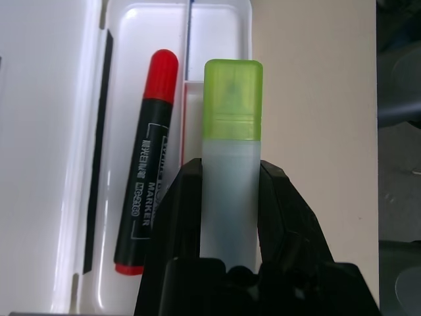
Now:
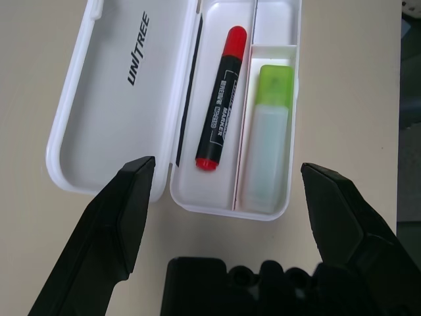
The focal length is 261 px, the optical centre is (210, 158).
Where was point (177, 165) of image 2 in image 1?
[88, 271]
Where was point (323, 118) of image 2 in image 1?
hidden
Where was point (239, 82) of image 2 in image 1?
[171, 135]
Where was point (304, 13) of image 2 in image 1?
[256, 28]
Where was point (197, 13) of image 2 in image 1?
[102, 29]
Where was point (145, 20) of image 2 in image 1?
out of view
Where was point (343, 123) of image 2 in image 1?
[313, 189]
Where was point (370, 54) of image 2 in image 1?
[341, 91]
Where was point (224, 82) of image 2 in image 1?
[147, 143]
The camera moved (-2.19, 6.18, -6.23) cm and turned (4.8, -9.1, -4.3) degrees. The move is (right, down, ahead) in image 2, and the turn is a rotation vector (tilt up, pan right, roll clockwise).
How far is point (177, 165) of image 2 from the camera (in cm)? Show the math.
In image 1: (88, 271)
Lens distortion: small
Without the rotation = (88, 271) rotated by (-4.8, 9.1, 4.3) degrees = (123, 282)
Disparity in y = 282 − 165 = 117 px
Pixels from centre = 282 − 158 = 124 px
Depth = (focal length × move down − pixels from centre × move ahead) / disparity = (261 × 6.18 − 124 × (-6.23)) / 117 = (1612.98 − (-772.52)) / 117 = 2385.5 / 117 = 20.4 cm
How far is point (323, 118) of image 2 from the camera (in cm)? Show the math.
In image 1: hidden, so can't triangulate
Depth ≈ 20.1 cm
